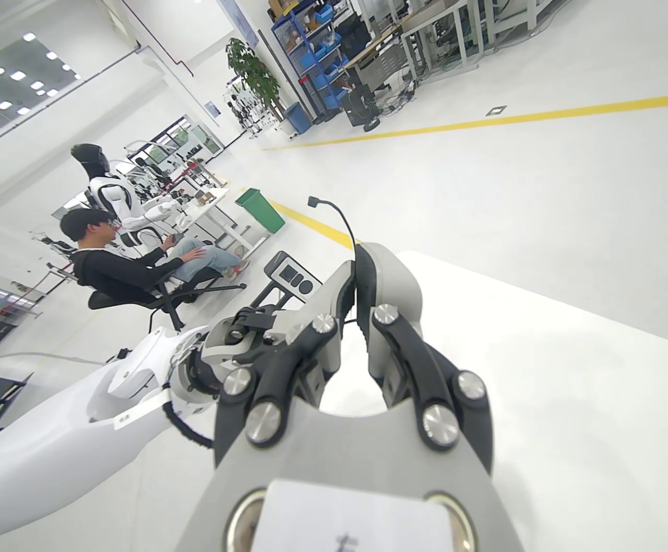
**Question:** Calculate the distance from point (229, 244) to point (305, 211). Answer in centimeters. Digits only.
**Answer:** 117.2

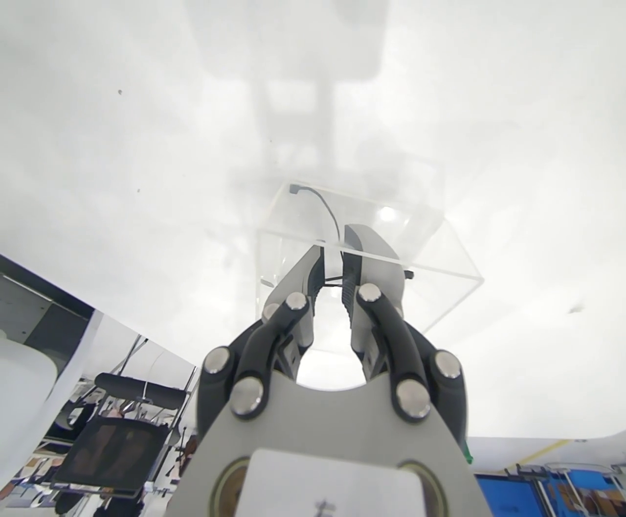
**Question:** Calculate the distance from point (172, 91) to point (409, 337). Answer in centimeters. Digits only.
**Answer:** 13.2

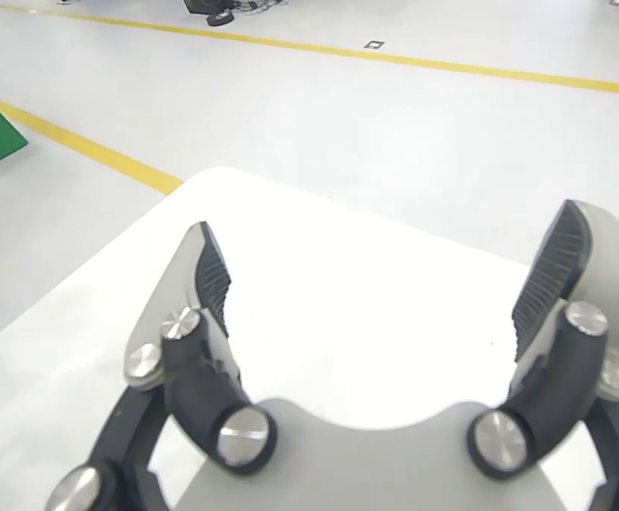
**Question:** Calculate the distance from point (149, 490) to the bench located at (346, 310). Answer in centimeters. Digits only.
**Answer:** 31.4

